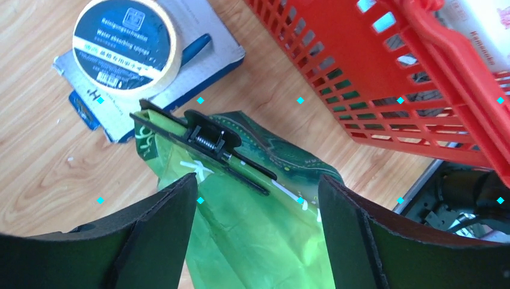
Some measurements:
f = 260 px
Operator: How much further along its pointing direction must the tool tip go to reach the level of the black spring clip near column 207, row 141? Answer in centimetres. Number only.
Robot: 1.6
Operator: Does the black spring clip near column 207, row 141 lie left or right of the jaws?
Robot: left
